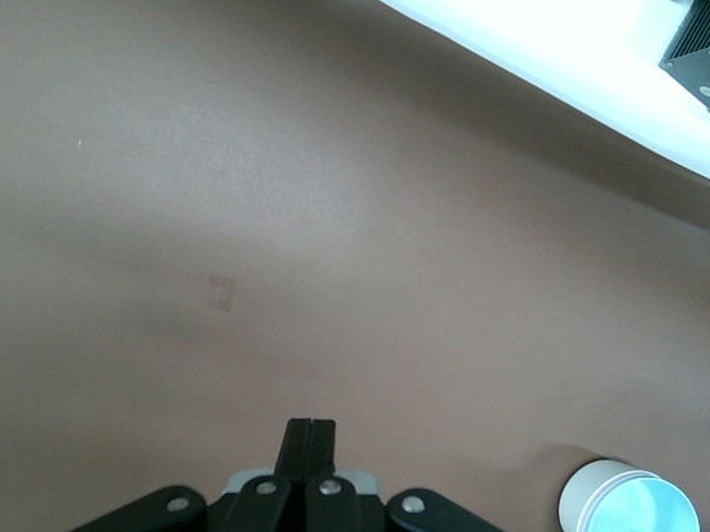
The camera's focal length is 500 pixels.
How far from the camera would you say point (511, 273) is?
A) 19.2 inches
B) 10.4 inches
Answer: A
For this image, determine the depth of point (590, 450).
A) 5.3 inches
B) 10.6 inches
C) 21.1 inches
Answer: C
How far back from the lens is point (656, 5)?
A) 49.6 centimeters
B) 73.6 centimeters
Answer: A
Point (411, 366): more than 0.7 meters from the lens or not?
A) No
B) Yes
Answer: A
